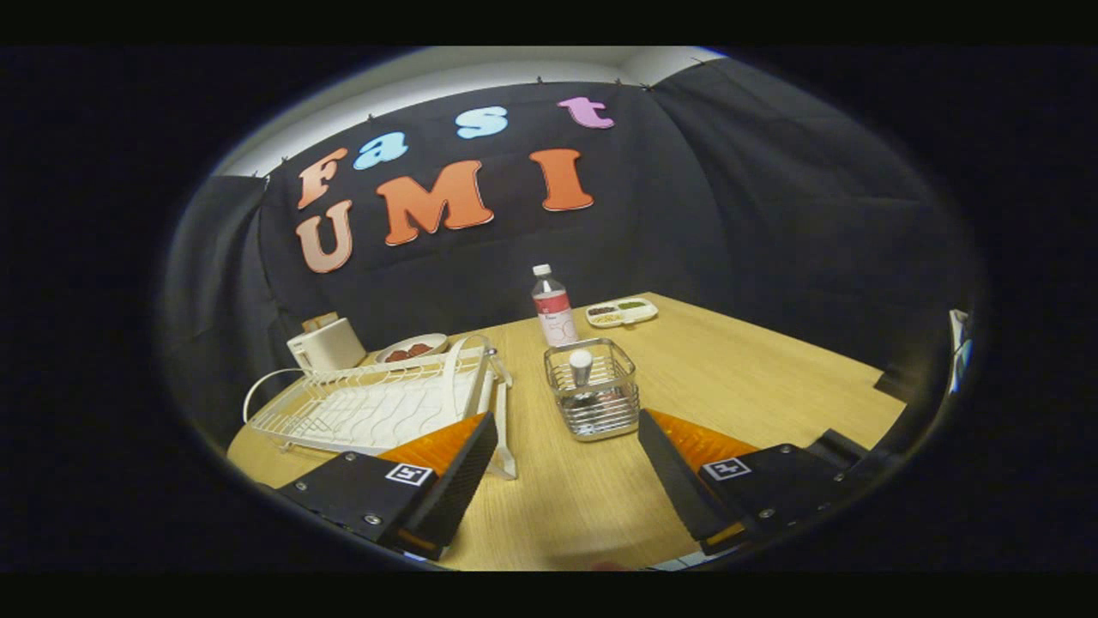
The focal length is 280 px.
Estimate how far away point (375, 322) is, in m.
0.77
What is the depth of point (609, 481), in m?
0.19
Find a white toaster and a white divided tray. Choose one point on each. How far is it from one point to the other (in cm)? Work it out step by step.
White toaster: at (325, 346), depth ~ 51.9 cm
White divided tray: at (622, 312), depth ~ 57.6 cm
Offset in the image plane ~ 71.1 cm
Depth offset = 57.6 - 51.9 = 5.7 cm
Total distance = sqrt(offset in the image plane**2 + depth offset**2) = sqrt(71.1**2 + 5.7**2) = 71.3 cm
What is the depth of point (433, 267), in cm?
74.5
